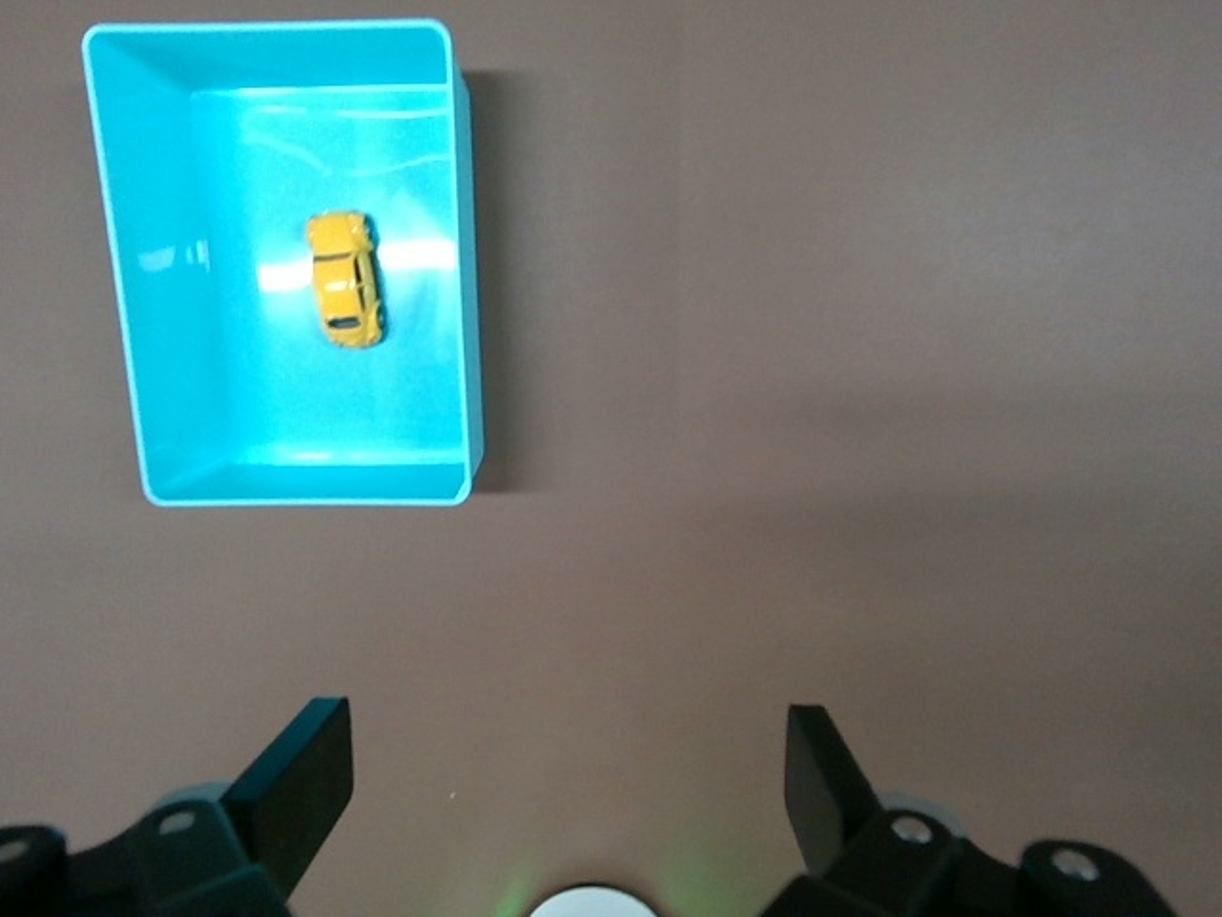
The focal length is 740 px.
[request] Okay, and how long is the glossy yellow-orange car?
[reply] 10.2 cm
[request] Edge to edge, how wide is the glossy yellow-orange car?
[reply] 4.7 cm
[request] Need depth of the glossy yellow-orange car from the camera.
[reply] 56.4 cm
